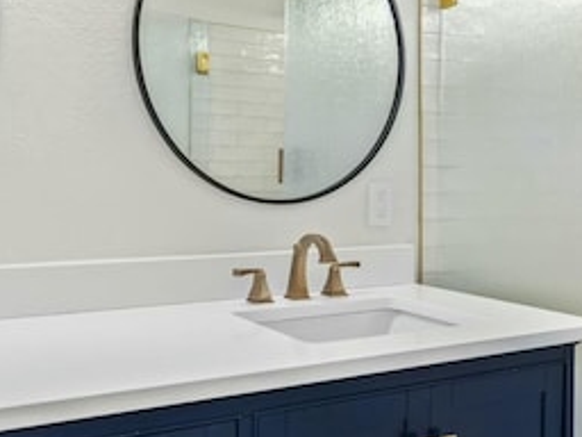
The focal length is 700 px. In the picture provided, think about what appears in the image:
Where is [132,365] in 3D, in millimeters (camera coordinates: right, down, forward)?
(-264, 241, 1143)

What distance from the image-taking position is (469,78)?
6.68 ft

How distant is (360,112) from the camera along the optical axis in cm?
198

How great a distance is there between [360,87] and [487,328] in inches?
31.2

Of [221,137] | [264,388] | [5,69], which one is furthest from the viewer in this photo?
[221,137]

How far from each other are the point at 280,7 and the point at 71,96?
0.63 m

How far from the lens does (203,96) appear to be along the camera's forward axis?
5.61ft

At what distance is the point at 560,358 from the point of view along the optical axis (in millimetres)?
1552

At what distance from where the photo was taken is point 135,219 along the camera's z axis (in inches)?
64.2

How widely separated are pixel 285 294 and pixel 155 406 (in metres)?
0.77

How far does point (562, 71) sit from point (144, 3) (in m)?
1.03

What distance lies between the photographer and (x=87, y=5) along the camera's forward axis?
1537mm

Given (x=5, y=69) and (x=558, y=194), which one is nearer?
(x=5, y=69)

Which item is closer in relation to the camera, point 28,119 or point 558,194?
point 28,119

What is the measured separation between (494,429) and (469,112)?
36.7 inches

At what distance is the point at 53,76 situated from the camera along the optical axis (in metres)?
1.50

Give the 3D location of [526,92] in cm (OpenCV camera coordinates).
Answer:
(60, -33, 188)

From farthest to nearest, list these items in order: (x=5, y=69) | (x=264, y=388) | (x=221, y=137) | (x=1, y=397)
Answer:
(x=221, y=137)
(x=5, y=69)
(x=264, y=388)
(x=1, y=397)

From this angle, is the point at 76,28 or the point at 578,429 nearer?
the point at 76,28

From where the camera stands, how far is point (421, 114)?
2.09 m

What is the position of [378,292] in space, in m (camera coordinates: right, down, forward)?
(0.23, 0.20, 1.94)

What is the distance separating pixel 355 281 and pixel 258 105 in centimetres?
55

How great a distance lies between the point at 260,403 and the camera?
3.77ft
